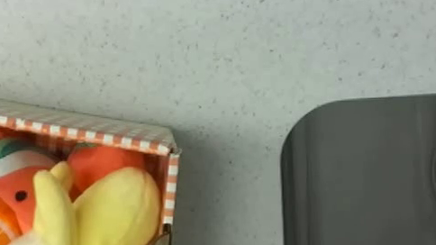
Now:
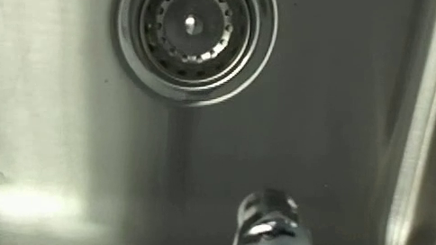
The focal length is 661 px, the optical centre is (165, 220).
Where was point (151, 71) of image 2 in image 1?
out of view
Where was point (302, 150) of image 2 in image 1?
out of view
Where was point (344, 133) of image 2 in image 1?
out of view
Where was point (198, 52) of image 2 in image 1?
out of view
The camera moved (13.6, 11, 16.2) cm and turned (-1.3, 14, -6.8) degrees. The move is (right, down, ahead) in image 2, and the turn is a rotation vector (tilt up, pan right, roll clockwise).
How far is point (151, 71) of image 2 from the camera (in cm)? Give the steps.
In image 1: out of view, so can't triangulate
Depth by eye ≈ 50.9 cm
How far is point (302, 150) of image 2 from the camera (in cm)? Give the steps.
In image 1: out of view, so can't triangulate
Depth by eye ≈ 52.4 cm
